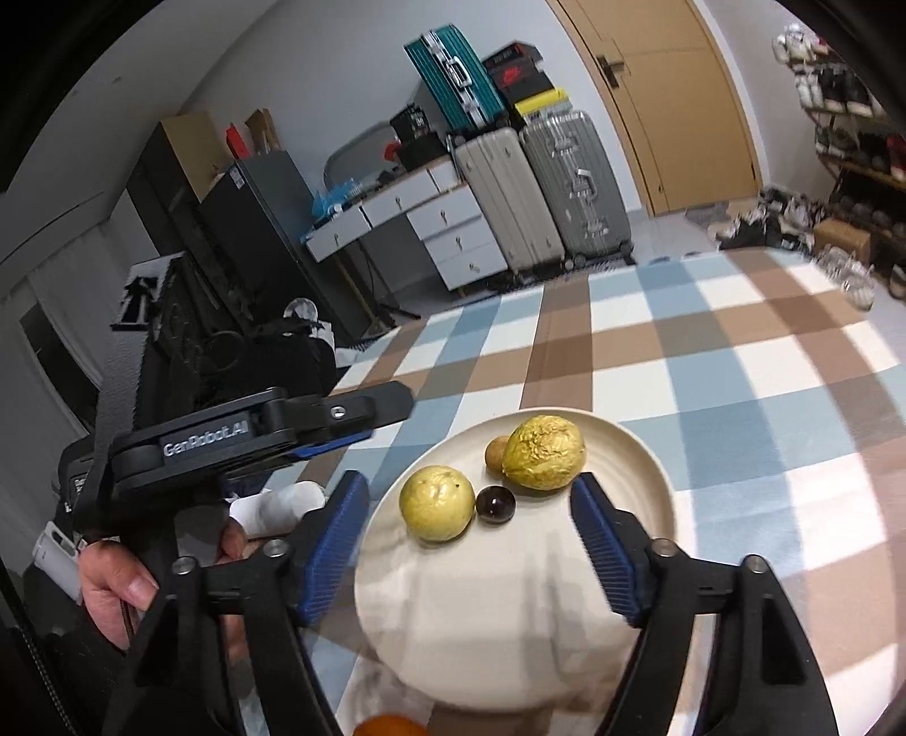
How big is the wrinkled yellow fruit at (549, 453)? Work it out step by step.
Actual span ≈ 4.8 cm
Endpoints: (506, 447), (585, 458)
Span in the image = √((585 − 506)² + (458 − 447)²) = 80 px
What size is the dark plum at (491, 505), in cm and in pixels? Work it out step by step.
Actual span ≈ 2.5 cm
Endpoints: (475, 505), (515, 505)
Span in the image = 515 − 475 = 40 px
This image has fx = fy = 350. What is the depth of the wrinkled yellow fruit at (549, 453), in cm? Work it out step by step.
Depth = focal length × actual span ÷ span in the image = 350 × 4.8 ÷ 80 = 21.0 cm
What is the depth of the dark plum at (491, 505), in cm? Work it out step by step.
Depth = focal length × actual span ÷ span in the image = 350 × 2.5 ÷ 40 = 21.9 cm
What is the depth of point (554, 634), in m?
0.144
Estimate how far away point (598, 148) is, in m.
1.170
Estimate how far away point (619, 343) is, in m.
0.307
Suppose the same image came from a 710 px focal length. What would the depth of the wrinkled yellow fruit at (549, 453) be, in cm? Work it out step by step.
Depth = focal length × actual span ÷ span in the image = 710 × 4.8 ÷ 80 = 42.6 cm
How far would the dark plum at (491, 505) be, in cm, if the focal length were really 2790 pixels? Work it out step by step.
Depth = focal length × actual span ÷ span in the image = 2790 × 2.5 ÷ 40 = 174.4 cm
